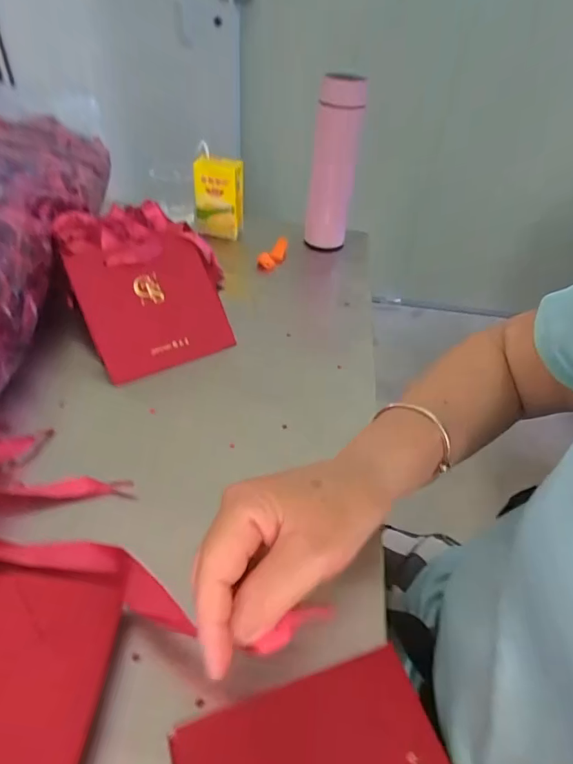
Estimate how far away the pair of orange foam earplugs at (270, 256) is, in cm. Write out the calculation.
Opposite edges: (257, 267), (288, 242)
Physical size ≈ 5.9 cm
Apparent size = √((288 − 257)² + (267 − 242)²) = 40 px
Focal length ≈ 440 px
Distance = focal length × physical size ÷ apparent size = 440 × 5.9 ÷ 40 = 64.9 cm
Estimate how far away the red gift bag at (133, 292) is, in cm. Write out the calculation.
Opposite edges: (114, 205), (169, 368)
Physical size ≈ 20.1 cm
Apparent size = √((169 − 114)² + (368 − 205)²) = 172 px
Distance = focal length × physical size ÷ apparent size = 440 × 20.1 ÷ 172 = 51.4 cm
